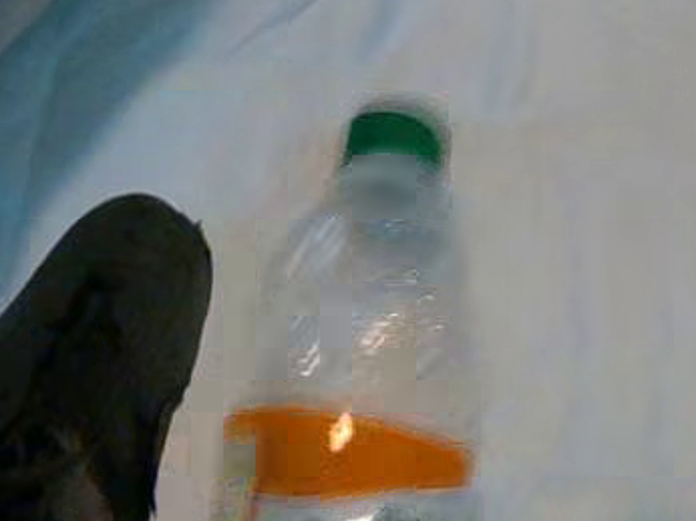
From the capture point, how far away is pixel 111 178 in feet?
0.793

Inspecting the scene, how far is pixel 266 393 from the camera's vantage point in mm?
192

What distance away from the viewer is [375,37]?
272 millimetres

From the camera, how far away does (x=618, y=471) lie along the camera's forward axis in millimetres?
211

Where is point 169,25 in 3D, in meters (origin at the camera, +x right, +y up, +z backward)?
(-0.058, 0.078, -0.267)

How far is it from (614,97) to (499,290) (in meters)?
0.089

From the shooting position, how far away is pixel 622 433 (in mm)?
216

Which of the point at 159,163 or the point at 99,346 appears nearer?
the point at 99,346

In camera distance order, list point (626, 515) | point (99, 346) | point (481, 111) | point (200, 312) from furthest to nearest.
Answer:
1. point (481, 111)
2. point (626, 515)
3. point (200, 312)
4. point (99, 346)

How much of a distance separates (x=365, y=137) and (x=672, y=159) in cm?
10.4

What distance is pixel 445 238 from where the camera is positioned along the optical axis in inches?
9.14

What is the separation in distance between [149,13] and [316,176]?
84mm

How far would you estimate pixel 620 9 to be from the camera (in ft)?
0.948

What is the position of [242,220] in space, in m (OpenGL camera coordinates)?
(-0.030, 0.012, -0.235)

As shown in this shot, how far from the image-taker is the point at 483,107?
0.854ft

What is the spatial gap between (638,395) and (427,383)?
2.39 inches

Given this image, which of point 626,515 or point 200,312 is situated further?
point 626,515

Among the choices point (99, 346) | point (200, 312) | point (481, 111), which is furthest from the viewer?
point (481, 111)

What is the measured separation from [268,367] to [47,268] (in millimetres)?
118

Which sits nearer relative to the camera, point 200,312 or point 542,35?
point 200,312

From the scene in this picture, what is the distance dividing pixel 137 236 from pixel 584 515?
156 millimetres

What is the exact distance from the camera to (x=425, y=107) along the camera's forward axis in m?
0.258

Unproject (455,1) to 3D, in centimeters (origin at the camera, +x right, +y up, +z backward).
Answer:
(3.9, 9.3, -28.3)
